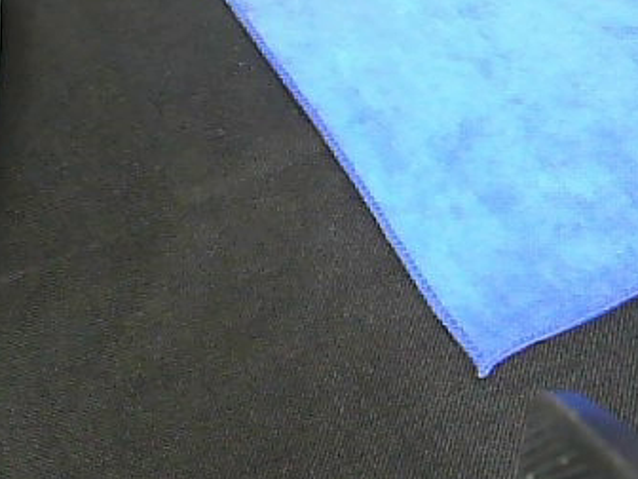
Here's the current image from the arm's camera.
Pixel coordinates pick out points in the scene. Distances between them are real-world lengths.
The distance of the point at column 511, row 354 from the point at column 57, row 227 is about 0.23 m.
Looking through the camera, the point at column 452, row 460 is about 0.38 m away.
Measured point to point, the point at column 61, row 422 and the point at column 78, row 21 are 0.28 m apart.
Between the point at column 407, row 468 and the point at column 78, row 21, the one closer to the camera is the point at column 407, row 468.
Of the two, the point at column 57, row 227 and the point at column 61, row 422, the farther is the point at column 57, row 227.
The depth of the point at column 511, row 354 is 0.41 m.
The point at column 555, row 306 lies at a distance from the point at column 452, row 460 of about 0.09 m.
